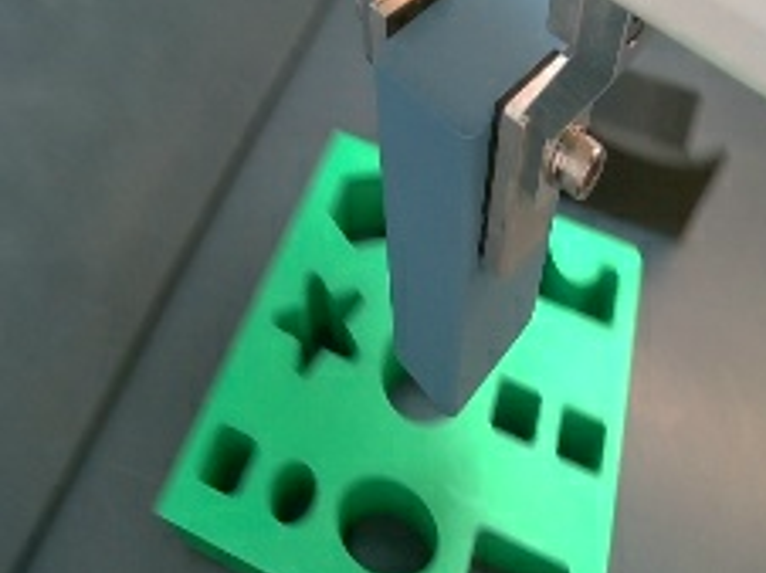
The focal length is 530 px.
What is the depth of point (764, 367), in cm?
38.7
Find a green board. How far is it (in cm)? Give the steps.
Location: (306, 469)
Edges: (242, 324), (615, 502)
Span in the image = √((615 − 242)² + (502 − 324)²) = 413 px
Actual span ≈ 23.0 cm
Depth = focal length × actual span ÷ span in the image = 530 × 23.0 ÷ 413 = 29.5 cm
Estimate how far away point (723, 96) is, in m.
0.51
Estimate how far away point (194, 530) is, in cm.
27.2
